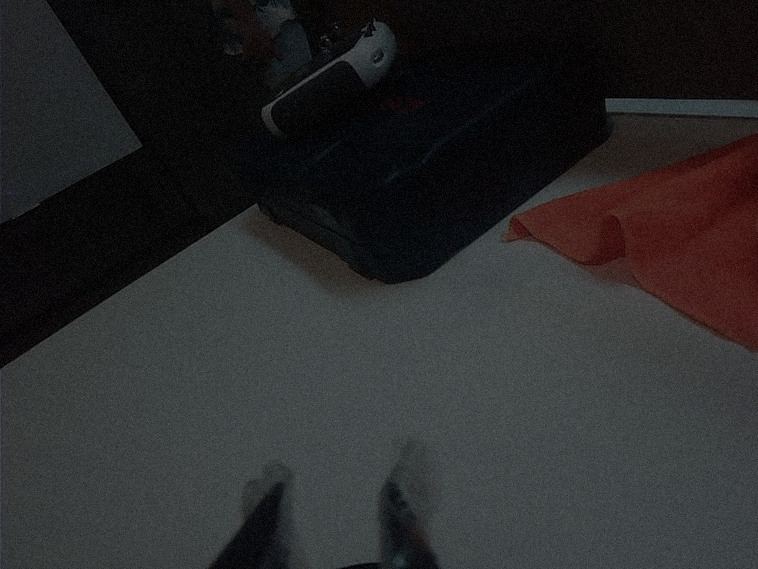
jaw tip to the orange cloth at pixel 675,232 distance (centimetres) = 30.8
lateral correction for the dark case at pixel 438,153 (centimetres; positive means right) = 4.2
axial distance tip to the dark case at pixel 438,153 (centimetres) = 33.9
